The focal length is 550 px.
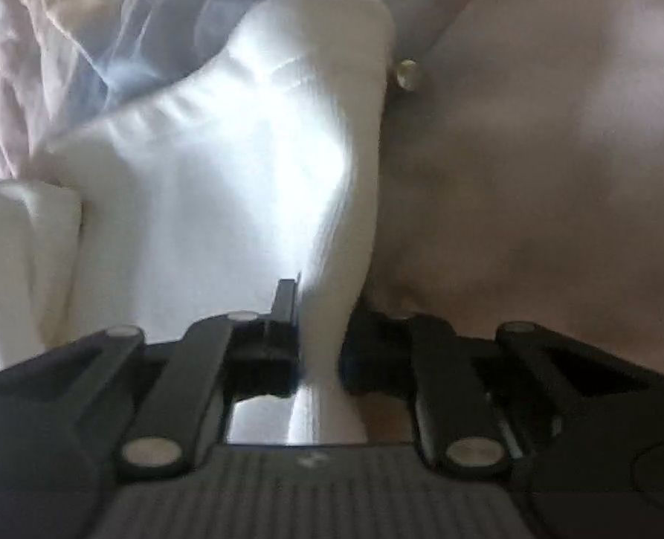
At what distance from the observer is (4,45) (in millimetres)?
381

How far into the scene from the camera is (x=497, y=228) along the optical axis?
0.423ft

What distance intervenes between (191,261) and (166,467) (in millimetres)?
138

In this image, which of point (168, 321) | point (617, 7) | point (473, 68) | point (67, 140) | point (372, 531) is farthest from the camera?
point (67, 140)

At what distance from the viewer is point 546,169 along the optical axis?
11.9 cm

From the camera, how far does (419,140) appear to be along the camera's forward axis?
142 mm

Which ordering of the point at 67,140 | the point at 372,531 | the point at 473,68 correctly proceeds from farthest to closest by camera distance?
1. the point at 67,140
2. the point at 473,68
3. the point at 372,531

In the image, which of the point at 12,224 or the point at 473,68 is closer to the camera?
the point at 473,68

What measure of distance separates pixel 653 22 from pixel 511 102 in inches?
1.60

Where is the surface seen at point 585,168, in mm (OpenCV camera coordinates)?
(57, -21, 114)

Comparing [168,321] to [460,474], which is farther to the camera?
[168,321]

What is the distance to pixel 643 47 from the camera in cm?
10.2

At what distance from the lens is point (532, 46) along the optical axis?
12.1 centimetres

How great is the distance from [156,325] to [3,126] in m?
0.306

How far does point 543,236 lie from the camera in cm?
12.2

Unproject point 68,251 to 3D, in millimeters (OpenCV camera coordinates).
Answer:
(-134, -5, 260)

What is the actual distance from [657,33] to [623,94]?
0.65 inches

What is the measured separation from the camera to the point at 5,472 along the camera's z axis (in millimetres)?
53

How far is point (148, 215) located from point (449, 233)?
131 mm

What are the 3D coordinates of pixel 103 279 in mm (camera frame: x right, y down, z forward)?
(-106, 8, 244)

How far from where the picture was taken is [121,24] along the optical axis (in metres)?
0.270

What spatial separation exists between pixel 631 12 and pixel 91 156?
8.93 inches

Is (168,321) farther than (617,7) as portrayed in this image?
Yes
